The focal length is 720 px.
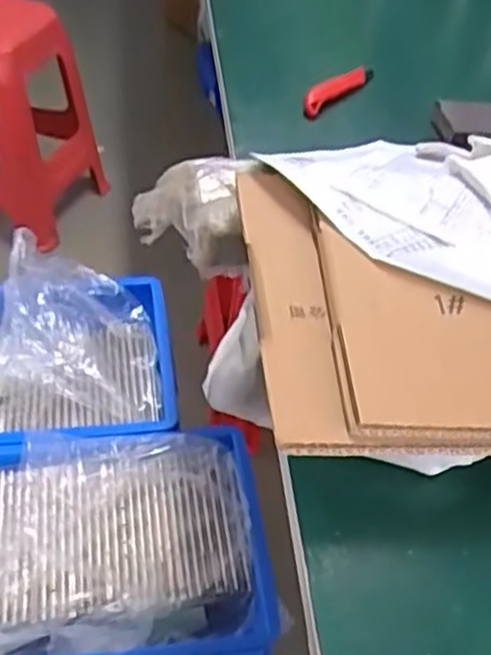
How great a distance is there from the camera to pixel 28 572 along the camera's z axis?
30.28 inches

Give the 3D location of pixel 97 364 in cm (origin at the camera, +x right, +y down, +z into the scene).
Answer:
(-19.0, 5.3, 95.6)

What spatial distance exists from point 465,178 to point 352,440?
30.0 centimetres

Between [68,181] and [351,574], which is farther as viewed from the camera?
[68,181]

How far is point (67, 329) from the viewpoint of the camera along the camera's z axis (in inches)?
38.64

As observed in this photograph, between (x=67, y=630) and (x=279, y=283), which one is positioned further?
(x=67, y=630)

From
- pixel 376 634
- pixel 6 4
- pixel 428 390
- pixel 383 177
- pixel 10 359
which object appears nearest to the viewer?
pixel 376 634

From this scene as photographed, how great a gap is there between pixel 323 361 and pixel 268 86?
675 millimetres

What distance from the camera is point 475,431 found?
429mm

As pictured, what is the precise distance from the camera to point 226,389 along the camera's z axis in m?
0.49

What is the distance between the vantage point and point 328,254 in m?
0.55

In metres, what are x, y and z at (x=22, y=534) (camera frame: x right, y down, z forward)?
(-0.258, 0.241, 0.821)

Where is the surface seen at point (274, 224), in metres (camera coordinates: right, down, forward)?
(0.023, -0.073, 0.566)

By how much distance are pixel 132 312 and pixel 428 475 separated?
0.70 meters

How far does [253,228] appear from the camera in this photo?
0.57 metres

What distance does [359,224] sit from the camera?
0.56 meters

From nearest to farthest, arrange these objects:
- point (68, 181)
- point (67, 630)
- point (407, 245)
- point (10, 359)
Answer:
point (407, 245) → point (67, 630) → point (10, 359) → point (68, 181)

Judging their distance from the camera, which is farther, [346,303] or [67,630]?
[67,630]

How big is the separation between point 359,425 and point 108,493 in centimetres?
51.8

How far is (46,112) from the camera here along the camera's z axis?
191.0cm

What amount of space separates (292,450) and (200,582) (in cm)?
41.2

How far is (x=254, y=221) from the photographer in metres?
0.57

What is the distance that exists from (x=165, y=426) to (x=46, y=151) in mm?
1285
